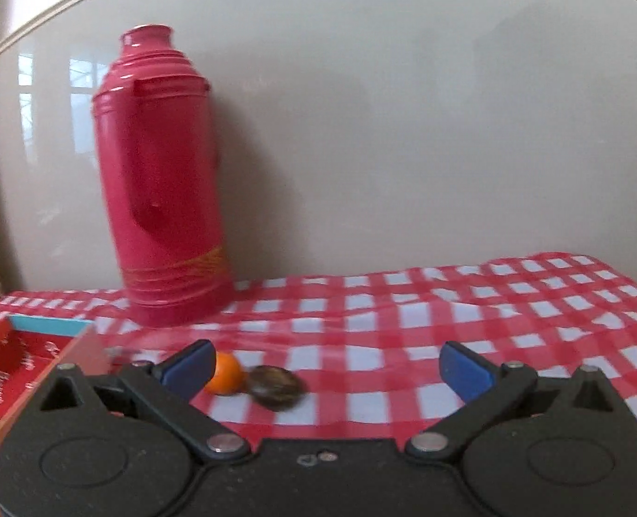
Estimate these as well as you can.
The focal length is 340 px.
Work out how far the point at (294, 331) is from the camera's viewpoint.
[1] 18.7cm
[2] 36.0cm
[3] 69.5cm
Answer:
[2] 36.0cm
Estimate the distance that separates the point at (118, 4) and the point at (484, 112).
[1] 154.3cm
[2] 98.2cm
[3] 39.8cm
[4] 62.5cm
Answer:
[4] 62.5cm
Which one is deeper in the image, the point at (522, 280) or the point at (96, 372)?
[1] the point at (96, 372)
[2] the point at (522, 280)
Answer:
[2] the point at (522, 280)
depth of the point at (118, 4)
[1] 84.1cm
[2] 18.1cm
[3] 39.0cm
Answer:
[3] 39.0cm
